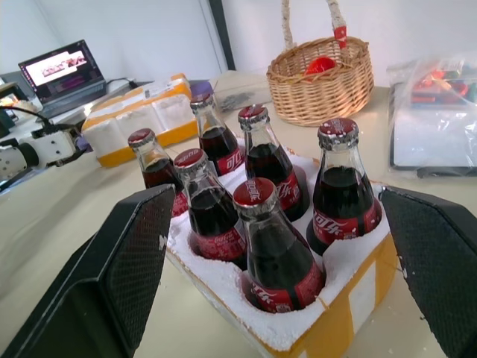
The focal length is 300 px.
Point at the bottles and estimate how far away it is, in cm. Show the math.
Pixel: (273, 246)
Edges: (247, 259), (297, 232)
Size in the image = sqrt((297 - 247)**2 + (259 - 232)**2) = 57 px
True size ~ 3.6 cm
Depth = focal length * true size / size in the image = 300 * 3.6 / 57 = 18.9 cm
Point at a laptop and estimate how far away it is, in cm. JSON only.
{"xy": [63, 66], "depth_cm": 148.1}
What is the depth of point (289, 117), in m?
0.546
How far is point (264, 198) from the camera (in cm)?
16.3
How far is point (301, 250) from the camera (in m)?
0.184
